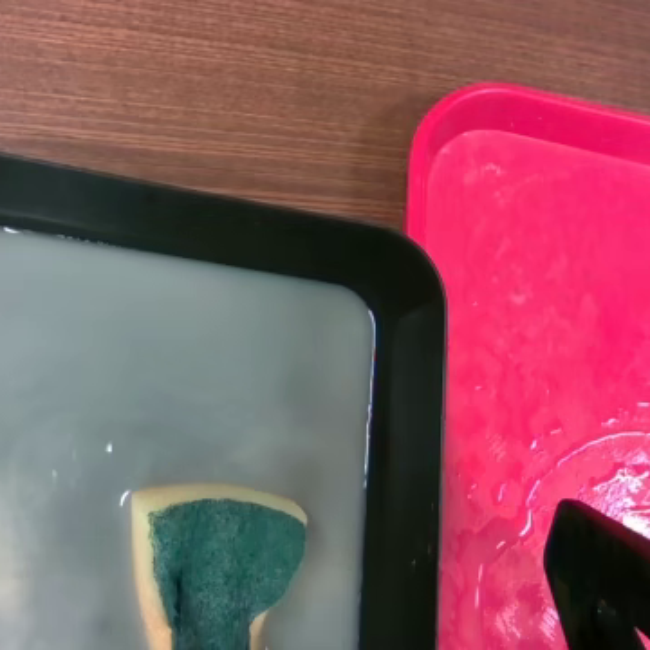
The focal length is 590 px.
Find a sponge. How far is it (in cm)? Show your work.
Pixel: (255, 553)
Edges: (134, 566), (300, 566)
Size in pixels = 300 - 134 = 166 px
Actual size ≈ 4.9 cm
Distance = focal length * actual size / size in pixels = 590 * 4.9 / 166 = 17.4 cm
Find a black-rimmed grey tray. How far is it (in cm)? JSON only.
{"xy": [410, 416], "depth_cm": 19.6}
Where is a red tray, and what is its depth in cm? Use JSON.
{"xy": [632, 309], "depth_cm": 25.1}
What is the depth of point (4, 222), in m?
0.203
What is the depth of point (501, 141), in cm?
25.8
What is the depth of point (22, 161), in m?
0.171
